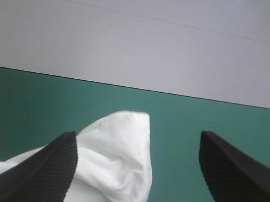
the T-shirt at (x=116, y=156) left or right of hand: left
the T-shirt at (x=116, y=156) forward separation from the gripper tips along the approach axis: 122 mm
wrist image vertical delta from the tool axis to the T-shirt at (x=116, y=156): down 103 mm
